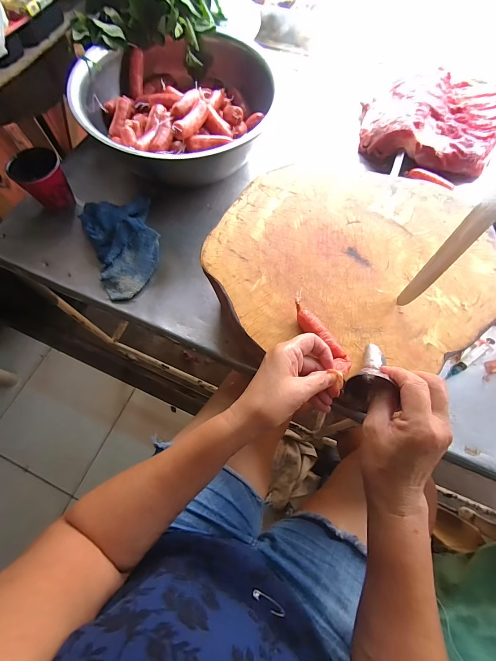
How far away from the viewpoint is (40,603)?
0.677 ft

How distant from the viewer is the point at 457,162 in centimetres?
58.8

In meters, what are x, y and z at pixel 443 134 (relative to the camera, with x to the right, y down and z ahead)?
(0.385, -0.386, 0.591)

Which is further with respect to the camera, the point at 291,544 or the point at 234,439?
the point at 291,544

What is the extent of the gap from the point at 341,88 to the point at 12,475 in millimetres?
1591

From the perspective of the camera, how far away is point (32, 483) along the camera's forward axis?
3.662 ft

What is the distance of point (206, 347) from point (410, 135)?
558 millimetres

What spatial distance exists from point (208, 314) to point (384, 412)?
317 mm

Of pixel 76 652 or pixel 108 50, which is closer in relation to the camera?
pixel 76 652

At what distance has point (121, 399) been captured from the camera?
3.587 ft

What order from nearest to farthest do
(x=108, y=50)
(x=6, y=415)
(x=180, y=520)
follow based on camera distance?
(x=180, y=520), (x=108, y=50), (x=6, y=415)

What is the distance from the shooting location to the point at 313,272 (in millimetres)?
429

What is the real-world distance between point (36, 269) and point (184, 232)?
274 millimetres

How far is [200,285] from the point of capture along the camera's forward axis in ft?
1.762

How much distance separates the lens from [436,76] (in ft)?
2.041

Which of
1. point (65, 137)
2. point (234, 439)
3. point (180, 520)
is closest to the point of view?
point (234, 439)

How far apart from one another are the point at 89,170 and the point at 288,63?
0.566 meters

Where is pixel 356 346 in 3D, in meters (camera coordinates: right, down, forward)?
(0.141, 0.021, 0.387)

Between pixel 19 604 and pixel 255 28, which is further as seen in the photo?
pixel 255 28

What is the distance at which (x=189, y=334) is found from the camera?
50.0 centimetres

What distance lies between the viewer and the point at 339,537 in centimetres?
43.3

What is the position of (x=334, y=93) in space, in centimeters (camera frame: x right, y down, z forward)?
(20.5, -56.2, 70.9)

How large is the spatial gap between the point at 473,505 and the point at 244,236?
979 mm
